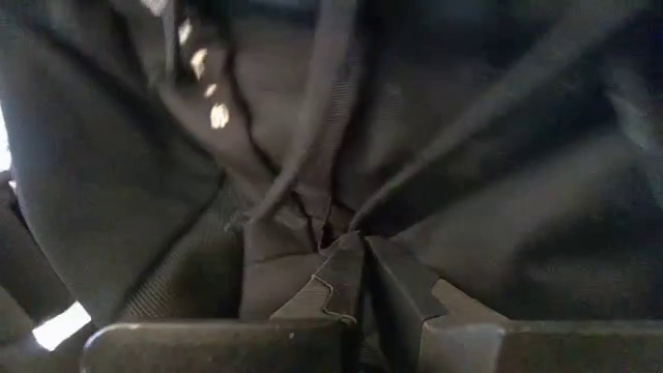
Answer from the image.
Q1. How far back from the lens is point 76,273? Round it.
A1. 13 cm.

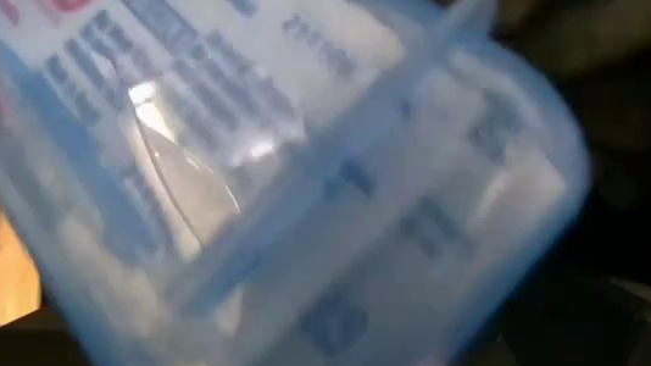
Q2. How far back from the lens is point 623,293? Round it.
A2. 7 cm.

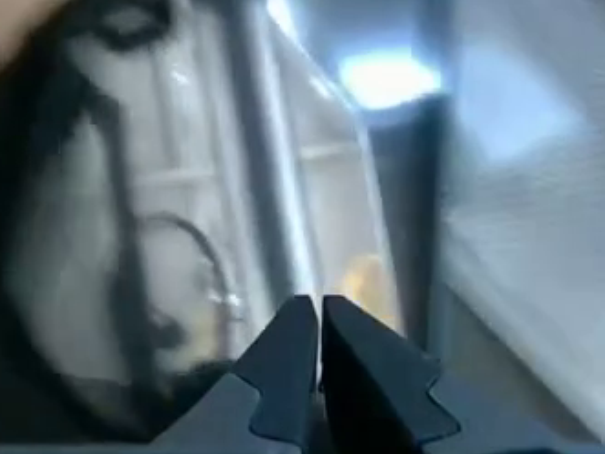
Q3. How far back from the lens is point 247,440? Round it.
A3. 6 cm.

